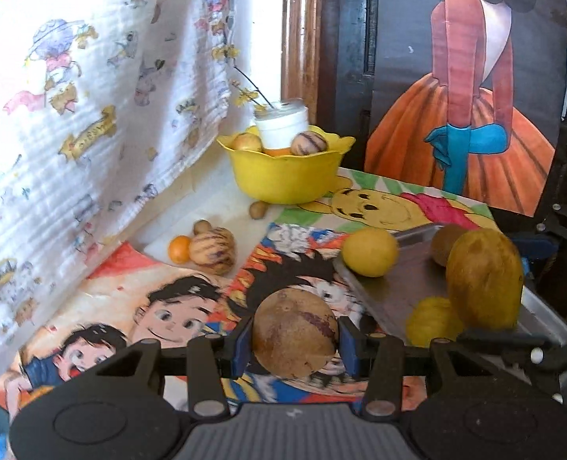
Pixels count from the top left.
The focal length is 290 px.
Prompt: Measured from the camera, is the yellow bowl at [288, 172] farther than the striped fruit at [213, 250]?
Response: Yep

Prompt: Measured from the camera, is the yellow round fruit at [369, 252] farther than the knobbly yellow fruit at [434, 320]?
Response: Yep

Prompt: Measured from the camera, is the printed curtain at [75, 117] farther than the metal tray at [390, 283]?
Response: Nope

Prompt: Measured from the camera, is pixel [395, 386] farther than pixel [257, 317]?
Response: Nope

